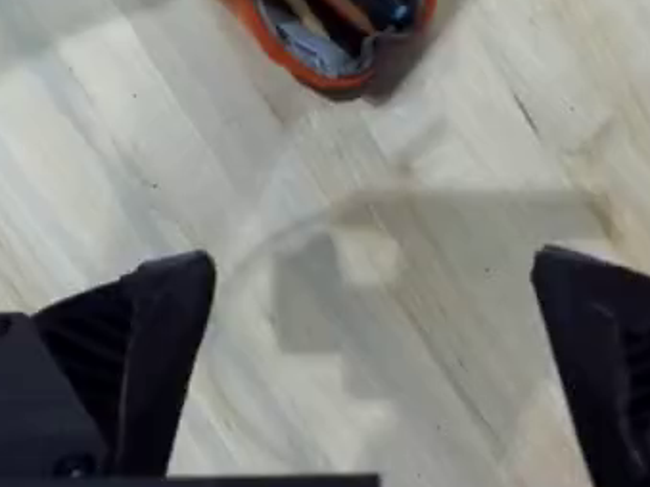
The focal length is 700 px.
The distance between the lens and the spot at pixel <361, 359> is 46.1cm.
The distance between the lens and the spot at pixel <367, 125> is 44.6cm.
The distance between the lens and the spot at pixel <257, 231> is 45.7cm.
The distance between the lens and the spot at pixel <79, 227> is 46.6cm.
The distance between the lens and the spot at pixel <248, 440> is 47.1cm.
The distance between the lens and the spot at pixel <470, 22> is 43.5cm.
